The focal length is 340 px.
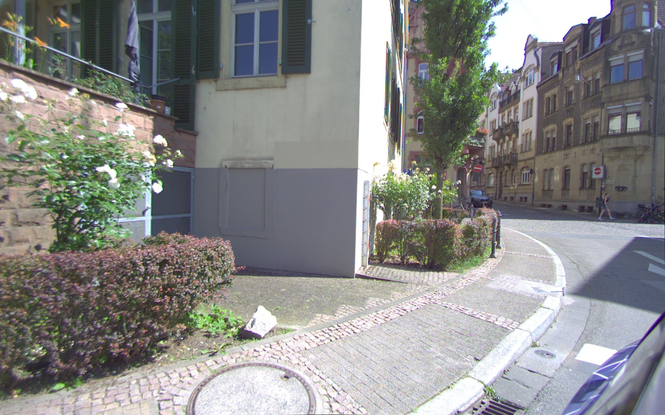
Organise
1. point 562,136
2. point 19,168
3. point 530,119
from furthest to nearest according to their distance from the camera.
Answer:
1. point 530,119
2. point 562,136
3. point 19,168

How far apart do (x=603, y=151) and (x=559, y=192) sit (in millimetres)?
6113

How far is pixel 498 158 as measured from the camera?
42404 millimetres

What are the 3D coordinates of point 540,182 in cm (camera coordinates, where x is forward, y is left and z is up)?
(3385, -2091, 204)

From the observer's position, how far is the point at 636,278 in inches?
259

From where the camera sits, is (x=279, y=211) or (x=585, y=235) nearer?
(x=279, y=211)

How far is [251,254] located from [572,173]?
32639mm

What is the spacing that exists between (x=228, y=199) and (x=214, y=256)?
3.37 ft

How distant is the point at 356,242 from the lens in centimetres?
554

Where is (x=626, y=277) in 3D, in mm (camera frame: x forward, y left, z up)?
(6645, -5767, -1384)

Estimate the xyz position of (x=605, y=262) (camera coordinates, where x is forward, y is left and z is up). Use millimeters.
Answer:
(8143, -6583, -1348)

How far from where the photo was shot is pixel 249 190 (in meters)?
5.99

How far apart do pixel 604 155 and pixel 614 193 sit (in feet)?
9.37

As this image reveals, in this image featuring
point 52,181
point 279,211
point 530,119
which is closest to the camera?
point 52,181

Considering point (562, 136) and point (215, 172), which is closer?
point (215, 172)

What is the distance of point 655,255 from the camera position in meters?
9.22

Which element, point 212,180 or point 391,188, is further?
point 391,188

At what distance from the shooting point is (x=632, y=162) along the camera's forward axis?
75.3ft

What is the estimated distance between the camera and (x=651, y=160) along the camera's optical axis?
22672 millimetres

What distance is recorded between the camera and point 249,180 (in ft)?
19.7

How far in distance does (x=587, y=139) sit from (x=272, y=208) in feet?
101

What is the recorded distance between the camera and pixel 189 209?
624 centimetres

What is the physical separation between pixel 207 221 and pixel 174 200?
2.28 ft
